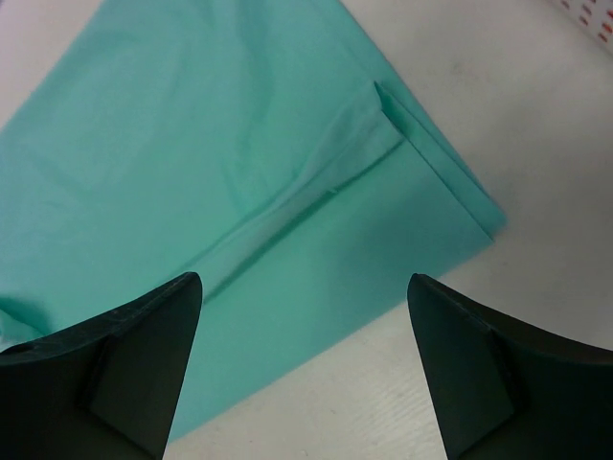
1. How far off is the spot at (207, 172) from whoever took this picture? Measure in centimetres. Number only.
26.8
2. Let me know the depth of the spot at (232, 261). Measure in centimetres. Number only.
26.3
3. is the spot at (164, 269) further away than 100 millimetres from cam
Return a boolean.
True
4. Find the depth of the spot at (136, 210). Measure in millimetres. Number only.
295
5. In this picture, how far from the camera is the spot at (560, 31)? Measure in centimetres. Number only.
18.4
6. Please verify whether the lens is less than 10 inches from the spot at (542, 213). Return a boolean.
True
